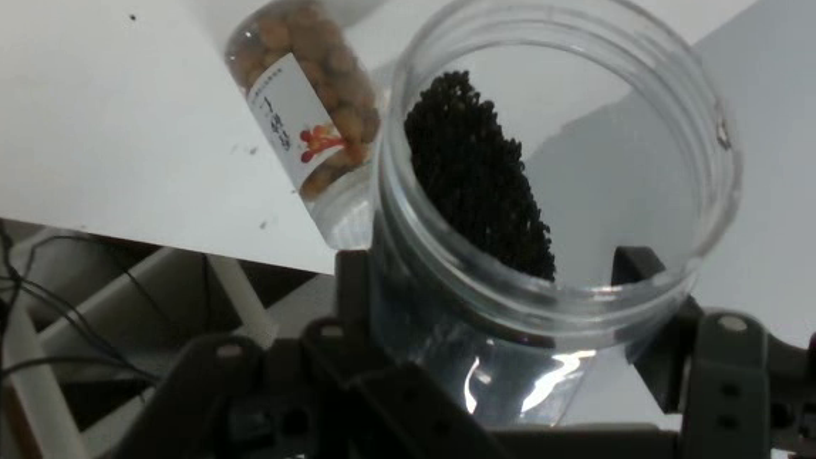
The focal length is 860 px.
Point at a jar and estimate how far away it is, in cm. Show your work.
Location: (302, 80)
Endpoints: (274, 149), (373, 92)
Apparent span = sqrt((373 - 274)^2 + (149 - 92)^2) = 114 px
Actual span: about 5.8 cm
Depth = focal length * actual span / apparent span = 860 * 5.8 / 114 = 43.8 cm
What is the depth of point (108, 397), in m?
1.707
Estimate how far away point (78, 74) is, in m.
0.415
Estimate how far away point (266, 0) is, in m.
0.442
